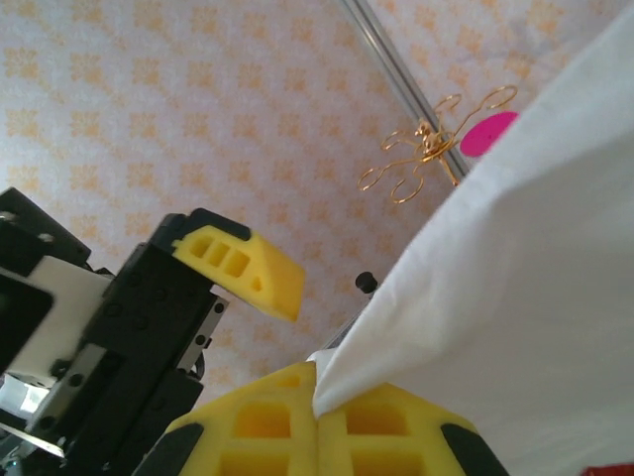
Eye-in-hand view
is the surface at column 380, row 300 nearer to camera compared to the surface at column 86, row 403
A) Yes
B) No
A
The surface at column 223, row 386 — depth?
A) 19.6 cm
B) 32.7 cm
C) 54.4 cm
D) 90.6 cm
D
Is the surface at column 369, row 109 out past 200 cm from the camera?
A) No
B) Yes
A
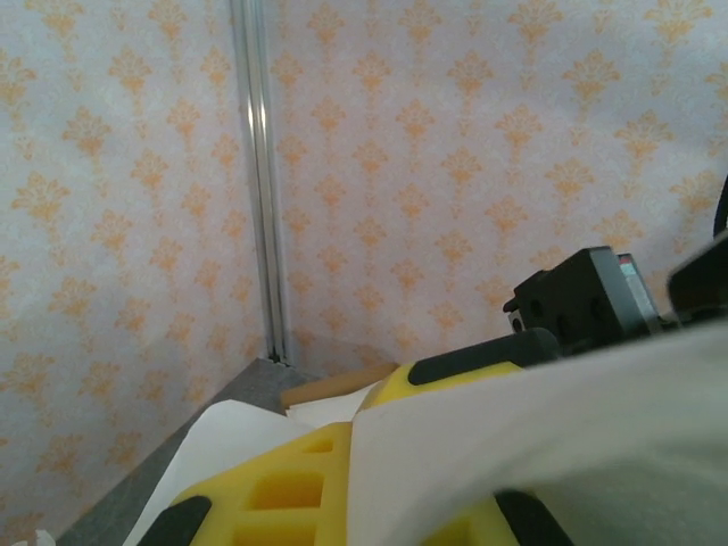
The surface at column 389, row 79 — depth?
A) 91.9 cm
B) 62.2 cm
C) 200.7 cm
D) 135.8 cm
B
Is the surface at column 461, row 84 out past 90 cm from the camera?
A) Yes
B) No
B
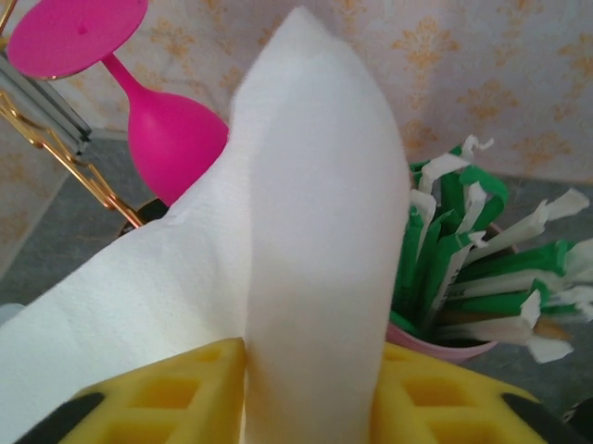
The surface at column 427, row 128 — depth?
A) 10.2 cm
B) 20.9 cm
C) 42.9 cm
C
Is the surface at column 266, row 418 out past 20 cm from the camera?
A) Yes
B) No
B
